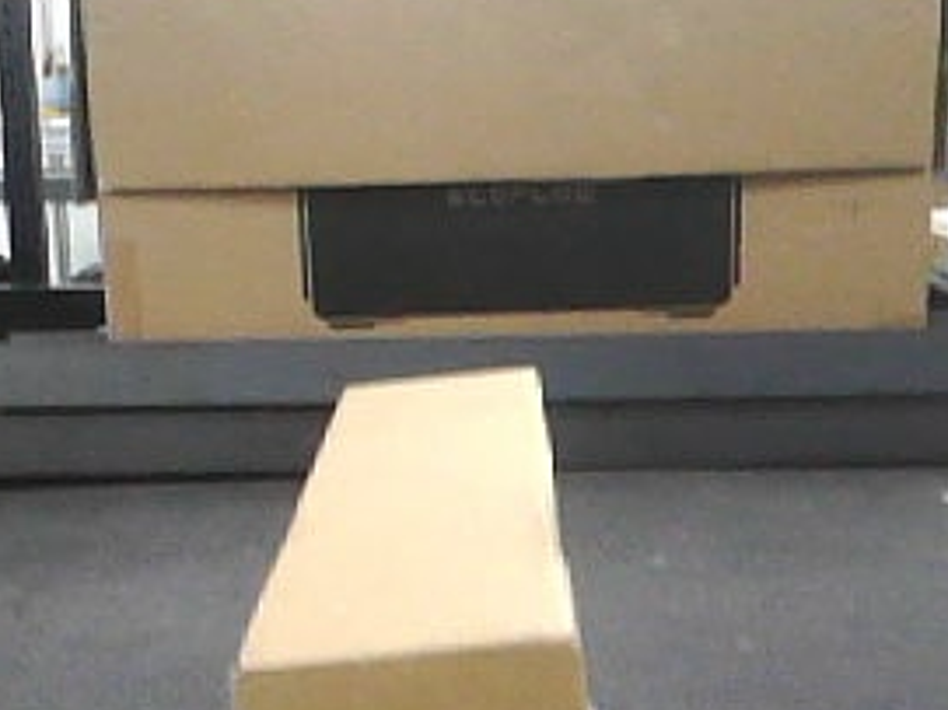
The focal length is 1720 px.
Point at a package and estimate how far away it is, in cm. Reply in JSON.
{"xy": [669, 127], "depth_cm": 92.8}
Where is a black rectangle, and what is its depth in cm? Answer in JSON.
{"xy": [554, 246], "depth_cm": 94.9}
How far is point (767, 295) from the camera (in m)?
0.96
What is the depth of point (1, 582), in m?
0.80
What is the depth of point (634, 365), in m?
0.93
